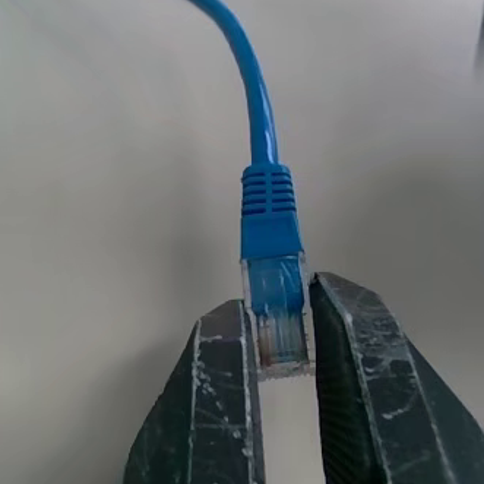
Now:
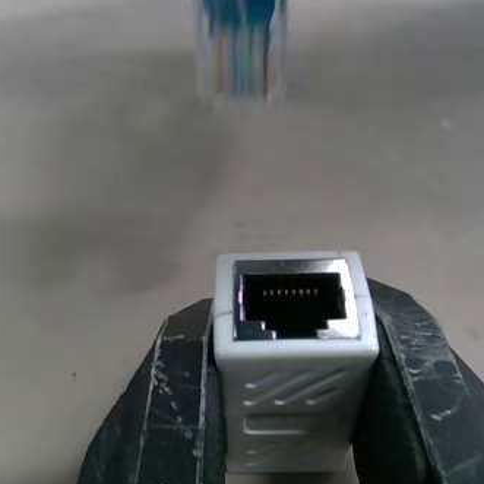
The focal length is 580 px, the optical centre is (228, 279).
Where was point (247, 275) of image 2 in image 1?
moved
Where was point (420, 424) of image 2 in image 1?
on the gripper
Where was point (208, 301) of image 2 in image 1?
on the gripper
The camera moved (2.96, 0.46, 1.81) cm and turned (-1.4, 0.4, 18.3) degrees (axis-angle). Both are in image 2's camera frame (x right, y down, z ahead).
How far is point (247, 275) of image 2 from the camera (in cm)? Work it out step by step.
Same point in image 1: it moved, so can't triangulate
Depth ~ 8.2 cm
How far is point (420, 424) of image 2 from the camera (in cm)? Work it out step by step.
Same point in image 1: it moves with the camera, so can't triangulate
Depth ~ 6.2 cm
